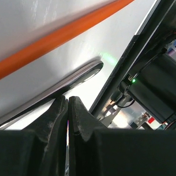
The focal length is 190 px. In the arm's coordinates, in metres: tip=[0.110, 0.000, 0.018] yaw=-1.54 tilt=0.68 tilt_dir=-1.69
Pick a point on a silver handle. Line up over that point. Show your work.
Silver handle: pixel (72, 77)
Where the gripper would land: (65, 96)
Error right in the picture ≈ 0.007 m
Error up in the picture ≈ 0.020 m
Picture right, in the arm's axes = (cos(yaw), sin(yaw)) = (cos(-1.54), sin(-1.54)) = (0.031, -1.000)
Picture up, in the arm's axes = (-sin(yaw), cos(yaw)) = (1.000, 0.031)
Move = error right * picture right + error up * picture up = 0.007 * (0.031, -1.000) + 0.020 * (1.000, 0.031) = (0.020, -0.006) m
Goal = tip + move = (0.110, 0.000) + (0.020, -0.006) = (0.130, -0.006) m
Distance to move = sqrt(0.020^2 + (-0.006)^2) = 0.021 m
Lined up before the move (within 0.02 m)? 0.021 >= 0.02, so no
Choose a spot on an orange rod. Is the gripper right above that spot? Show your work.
Orange rod: pixel (39, 49)
Where the gripper would land: (65, 96)
Error right in the picture ≈ -0.017 m
Error up in the picture ≈ 0.070 m
Picture right, in the arm's axes = (cos(yaw), sin(yaw)) = (cos(-1.54), sin(-1.54)) = (0.031, -1.000)
Picture up, in the arm's axes = (-sin(yaw), cos(yaw)) = (1.000, 0.031)
Move = error right * picture right + error up * picture up = -0.017 * (0.031, -1.000) + 0.070 * (1.000, 0.031) = (0.069, 0.019) m
Goal = tip + move = (0.110, 0.000) + (0.069, 0.019) = (0.179, 0.019) m
Distance to move = sqrt(0.069^2 + 0.019^2) = 0.072 m
Lined up (within 0.02 m)? 0.072 >= 0.02, so no
